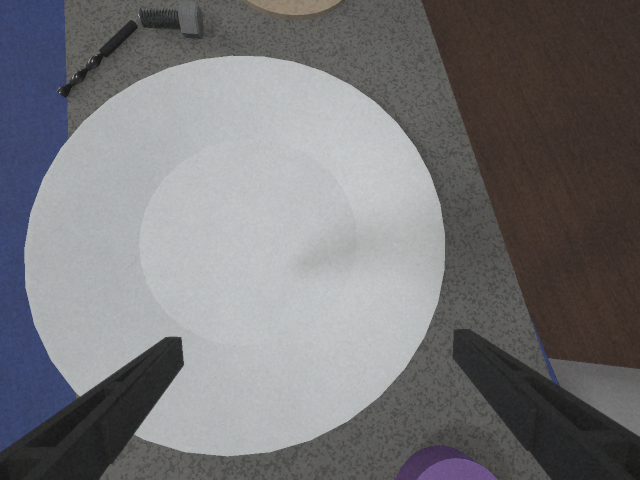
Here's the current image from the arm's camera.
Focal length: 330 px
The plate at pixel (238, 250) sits 3.9in from the gripper's fingertips.
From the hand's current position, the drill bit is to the left.
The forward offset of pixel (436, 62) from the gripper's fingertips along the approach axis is 6.3in.
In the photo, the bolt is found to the left of the gripper.
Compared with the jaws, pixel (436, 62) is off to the right.
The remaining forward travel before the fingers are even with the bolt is 5.5in.
